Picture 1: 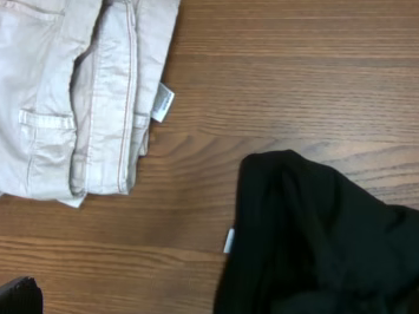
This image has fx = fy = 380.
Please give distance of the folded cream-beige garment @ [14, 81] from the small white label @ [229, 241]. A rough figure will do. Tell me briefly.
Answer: 26 centimetres
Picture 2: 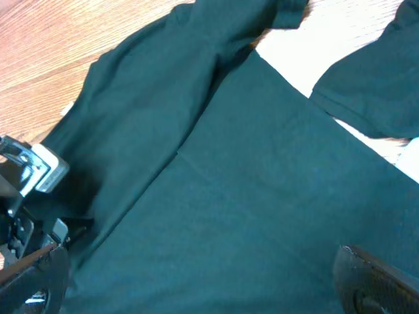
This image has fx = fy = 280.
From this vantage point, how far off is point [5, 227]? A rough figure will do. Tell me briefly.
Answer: It's roughly 30 centimetres from the lens.
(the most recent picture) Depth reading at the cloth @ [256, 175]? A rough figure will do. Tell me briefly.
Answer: I'd estimate 33 centimetres.
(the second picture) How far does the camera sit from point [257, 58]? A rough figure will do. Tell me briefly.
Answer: Looks like 34 centimetres.
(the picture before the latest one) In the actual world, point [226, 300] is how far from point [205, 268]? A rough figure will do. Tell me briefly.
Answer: Around 4 centimetres.
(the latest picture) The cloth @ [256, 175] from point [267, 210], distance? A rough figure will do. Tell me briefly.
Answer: 4 centimetres
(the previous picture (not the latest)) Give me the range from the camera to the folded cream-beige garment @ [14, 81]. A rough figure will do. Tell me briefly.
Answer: Around 37 centimetres.
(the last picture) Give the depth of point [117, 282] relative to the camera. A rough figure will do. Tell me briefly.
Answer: It's 37 centimetres away.
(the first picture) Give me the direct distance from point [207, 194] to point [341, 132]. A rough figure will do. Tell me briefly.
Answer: Roughly 16 centimetres.
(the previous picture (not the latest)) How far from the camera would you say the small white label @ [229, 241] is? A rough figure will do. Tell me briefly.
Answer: That's 40 centimetres.
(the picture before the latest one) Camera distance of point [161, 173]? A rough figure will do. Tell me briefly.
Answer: About 42 centimetres from the camera.
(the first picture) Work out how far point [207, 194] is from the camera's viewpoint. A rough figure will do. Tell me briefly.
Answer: I'd estimate 41 centimetres.
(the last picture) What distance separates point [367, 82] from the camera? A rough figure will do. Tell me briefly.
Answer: Roughly 29 centimetres from the viewpoint.
